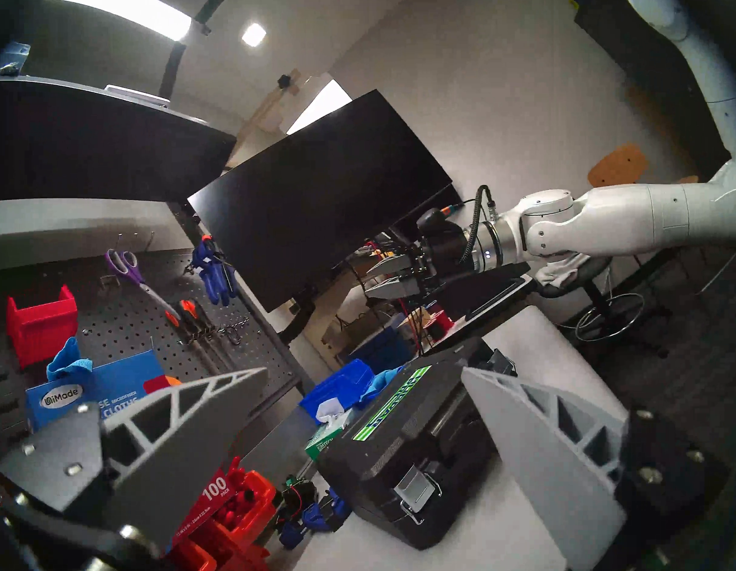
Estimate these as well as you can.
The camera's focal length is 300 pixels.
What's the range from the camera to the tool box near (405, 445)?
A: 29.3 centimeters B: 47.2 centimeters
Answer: A
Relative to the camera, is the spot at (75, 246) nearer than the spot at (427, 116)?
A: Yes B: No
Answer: A
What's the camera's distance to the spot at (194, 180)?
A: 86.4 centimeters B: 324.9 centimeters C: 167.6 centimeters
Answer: A
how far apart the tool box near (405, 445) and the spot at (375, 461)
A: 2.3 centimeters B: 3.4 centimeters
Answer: B
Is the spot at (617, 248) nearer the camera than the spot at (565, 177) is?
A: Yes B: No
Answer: A
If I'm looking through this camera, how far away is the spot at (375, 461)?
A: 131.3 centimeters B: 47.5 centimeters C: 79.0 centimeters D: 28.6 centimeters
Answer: D
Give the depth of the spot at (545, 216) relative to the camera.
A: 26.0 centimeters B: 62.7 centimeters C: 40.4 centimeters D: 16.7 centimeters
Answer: C
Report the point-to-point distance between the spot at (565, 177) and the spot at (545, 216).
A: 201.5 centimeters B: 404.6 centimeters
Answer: A
